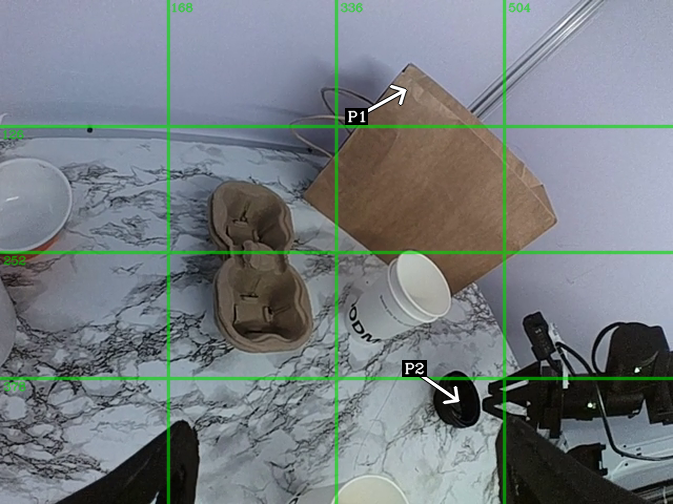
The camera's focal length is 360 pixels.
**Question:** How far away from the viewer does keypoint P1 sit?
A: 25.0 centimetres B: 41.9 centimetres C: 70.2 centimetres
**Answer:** B

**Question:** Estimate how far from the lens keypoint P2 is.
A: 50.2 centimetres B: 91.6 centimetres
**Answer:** A

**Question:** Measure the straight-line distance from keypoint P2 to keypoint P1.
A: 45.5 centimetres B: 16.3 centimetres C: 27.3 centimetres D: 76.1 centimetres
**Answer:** A

